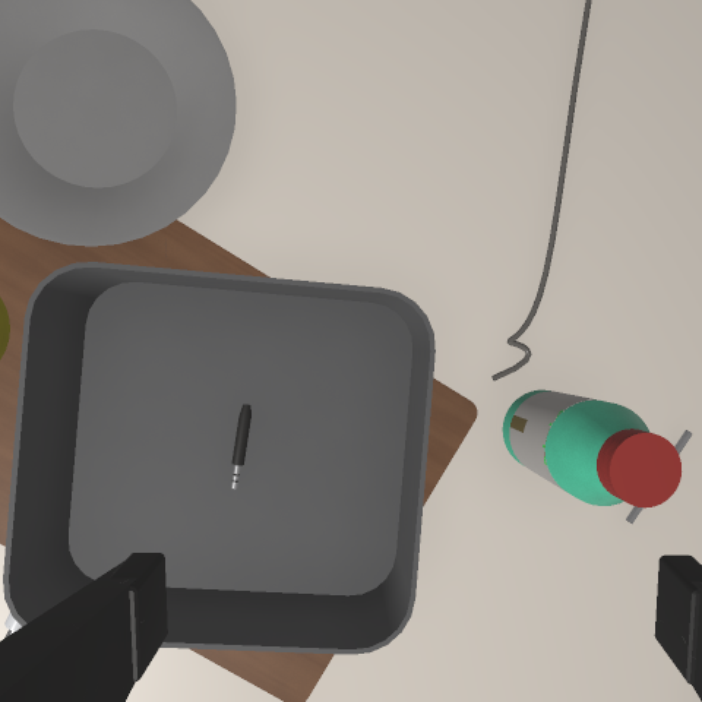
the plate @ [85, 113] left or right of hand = left
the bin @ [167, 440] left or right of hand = left
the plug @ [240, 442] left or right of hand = left
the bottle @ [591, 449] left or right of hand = right
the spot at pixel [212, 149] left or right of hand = left
